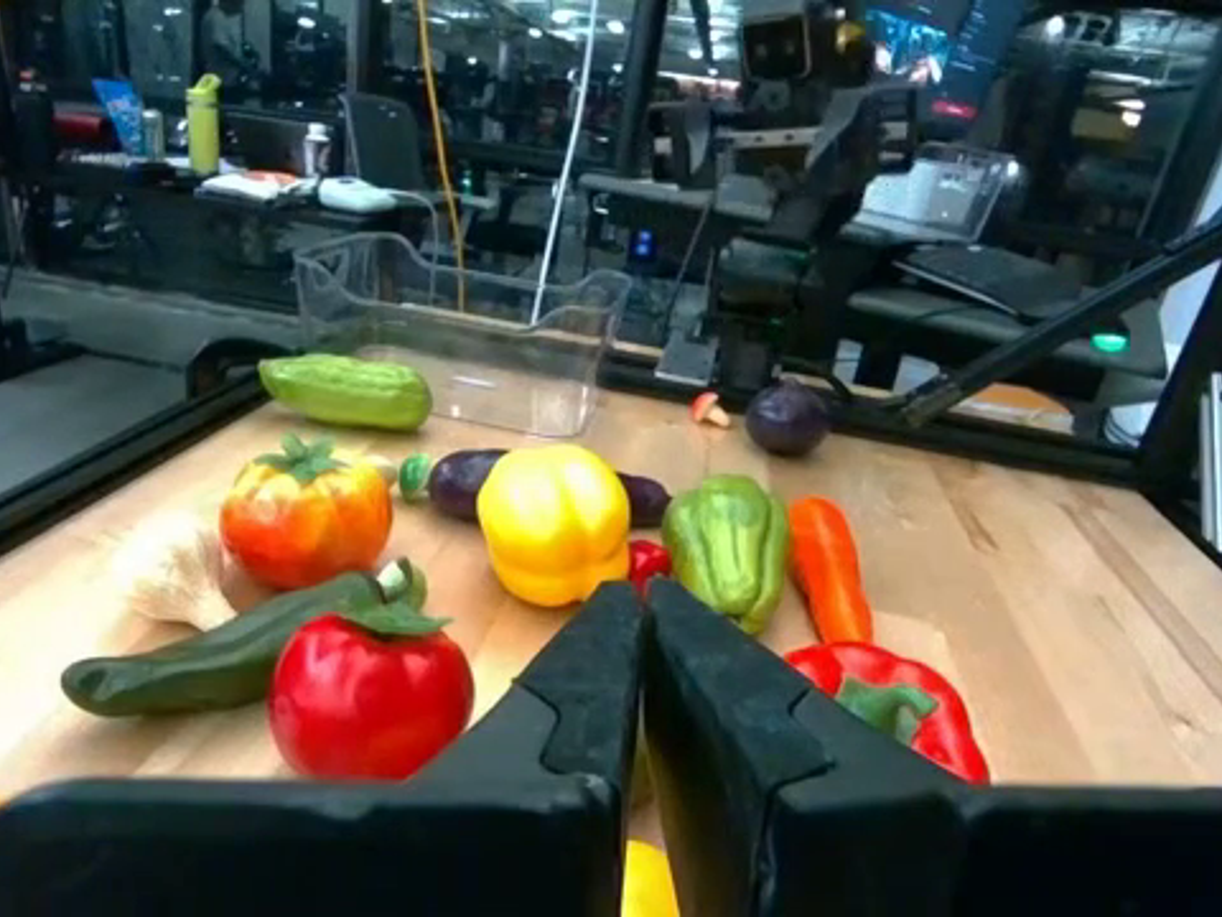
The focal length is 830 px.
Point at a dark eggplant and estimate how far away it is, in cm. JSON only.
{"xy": [782, 411], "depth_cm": 65.6}
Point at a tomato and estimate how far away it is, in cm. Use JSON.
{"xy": [370, 699], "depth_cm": 27.8}
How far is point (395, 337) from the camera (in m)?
0.633
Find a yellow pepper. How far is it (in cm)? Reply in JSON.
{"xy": [551, 505], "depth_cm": 40.7}
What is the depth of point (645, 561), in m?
0.436
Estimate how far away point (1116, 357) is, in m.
0.936
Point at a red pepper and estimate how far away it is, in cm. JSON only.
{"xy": [884, 686], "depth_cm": 27.8}
